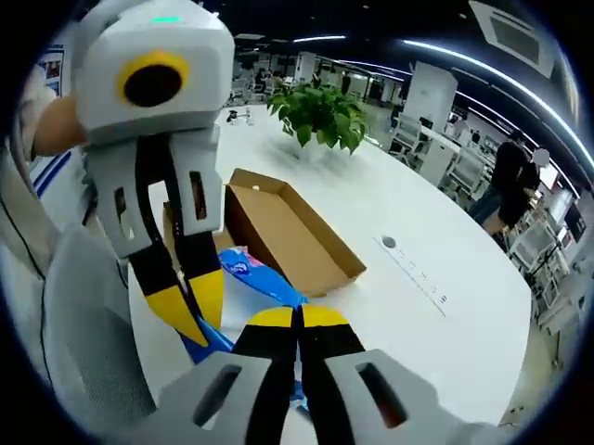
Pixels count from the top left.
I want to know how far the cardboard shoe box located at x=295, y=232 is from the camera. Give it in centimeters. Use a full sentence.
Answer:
The camera sees the cardboard shoe box located at x=295, y=232 at a depth of 40 cm.
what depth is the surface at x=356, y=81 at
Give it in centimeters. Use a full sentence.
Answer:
The surface at x=356, y=81 appears at a camera distance of 490 cm.
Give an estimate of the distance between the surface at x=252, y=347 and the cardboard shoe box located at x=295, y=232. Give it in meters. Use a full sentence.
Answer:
The real-world distance between the surface at x=252, y=347 and the cardboard shoe box located at x=295, y=232 is approximately 0.33 m.
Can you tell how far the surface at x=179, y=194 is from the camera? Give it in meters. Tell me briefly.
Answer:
The depth of the surface at x=179, y=194 is 0.09 m.
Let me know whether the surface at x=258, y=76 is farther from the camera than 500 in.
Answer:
No.
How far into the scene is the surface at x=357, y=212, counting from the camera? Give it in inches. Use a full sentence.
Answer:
The camera is separated from the surface at x=357, y=212 by 21 in.
